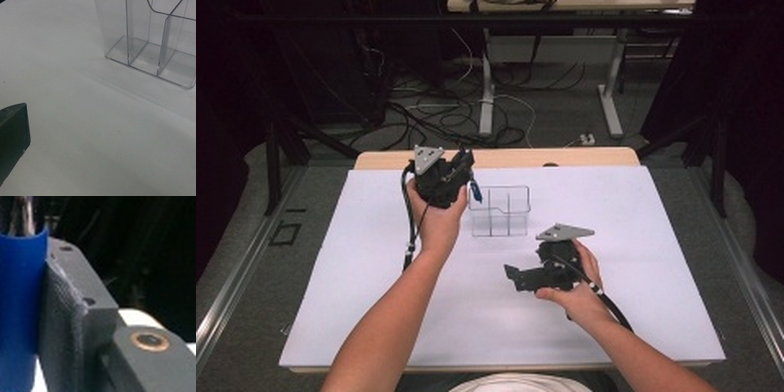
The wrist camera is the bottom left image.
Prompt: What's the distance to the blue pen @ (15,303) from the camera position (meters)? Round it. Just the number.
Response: 0.10

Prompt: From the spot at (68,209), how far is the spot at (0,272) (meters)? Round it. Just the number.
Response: 1.30

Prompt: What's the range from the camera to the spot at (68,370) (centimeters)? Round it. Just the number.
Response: 9

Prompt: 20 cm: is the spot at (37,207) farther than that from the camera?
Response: No

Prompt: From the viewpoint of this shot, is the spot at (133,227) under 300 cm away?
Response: Yes

